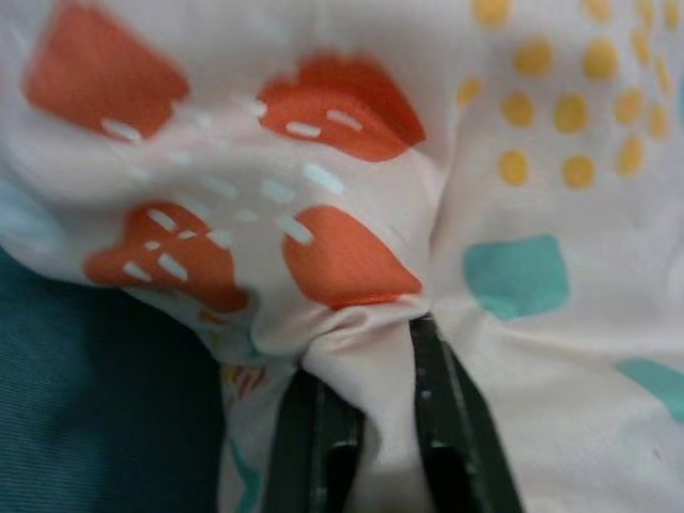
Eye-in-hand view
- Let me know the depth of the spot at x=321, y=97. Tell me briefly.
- I'd say 82 millimeters.
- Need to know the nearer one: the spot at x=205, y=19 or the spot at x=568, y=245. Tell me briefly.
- The spot at x=205, y=19 is closer.
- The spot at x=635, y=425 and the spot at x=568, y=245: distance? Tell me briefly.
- About 46 millimeters apart.
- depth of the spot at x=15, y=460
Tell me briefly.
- It's about 136 millimeters away.
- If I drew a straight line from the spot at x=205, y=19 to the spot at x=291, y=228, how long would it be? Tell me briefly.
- They're about 37 millimeters apart.
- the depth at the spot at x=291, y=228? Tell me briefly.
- I'd say 75 millimeters.
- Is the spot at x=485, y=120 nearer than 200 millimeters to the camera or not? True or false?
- True.
